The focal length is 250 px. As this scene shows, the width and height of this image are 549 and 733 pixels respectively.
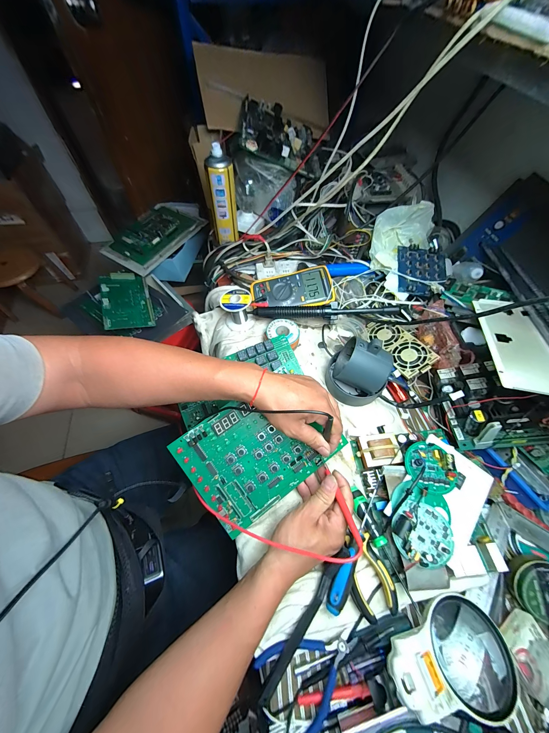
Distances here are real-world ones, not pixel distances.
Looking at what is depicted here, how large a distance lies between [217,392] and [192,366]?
0.147ft

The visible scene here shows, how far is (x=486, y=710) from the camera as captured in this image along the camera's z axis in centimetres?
25.8

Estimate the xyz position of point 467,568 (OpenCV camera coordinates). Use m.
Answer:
(0.244, 0.255, 0.316)

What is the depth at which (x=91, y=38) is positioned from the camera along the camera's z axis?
2.127 ft

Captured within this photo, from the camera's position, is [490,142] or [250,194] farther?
[250,194]

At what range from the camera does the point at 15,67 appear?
1019mm

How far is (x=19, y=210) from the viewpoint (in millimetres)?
1118

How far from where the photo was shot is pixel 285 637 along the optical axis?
0.997 ft

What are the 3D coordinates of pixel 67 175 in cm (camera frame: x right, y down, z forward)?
(-108.2, -99.7, 130.9)

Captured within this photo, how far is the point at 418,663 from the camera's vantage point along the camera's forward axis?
10.34 inches

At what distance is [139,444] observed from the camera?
55.4 cm

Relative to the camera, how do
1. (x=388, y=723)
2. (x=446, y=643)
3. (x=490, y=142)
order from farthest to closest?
1. (x=490, y=142)
2. (x=446, y=643)
3. (x=388, y=723)

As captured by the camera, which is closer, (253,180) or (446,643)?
(446,643)

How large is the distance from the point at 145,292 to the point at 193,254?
244mm

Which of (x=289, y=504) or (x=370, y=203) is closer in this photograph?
(x=289, y=504)

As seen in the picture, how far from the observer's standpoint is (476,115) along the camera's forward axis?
51.1 centimetres

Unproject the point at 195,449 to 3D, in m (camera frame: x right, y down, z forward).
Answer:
(-0.112, 0.117, 0.353)

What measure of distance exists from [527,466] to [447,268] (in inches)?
16.06

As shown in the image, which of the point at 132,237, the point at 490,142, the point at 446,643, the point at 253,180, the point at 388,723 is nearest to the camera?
the point at 388,723

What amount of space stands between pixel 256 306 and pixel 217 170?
0.319 metres

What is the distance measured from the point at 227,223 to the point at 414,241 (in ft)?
1.492

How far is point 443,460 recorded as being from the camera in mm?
357

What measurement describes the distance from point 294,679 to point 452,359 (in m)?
0.487
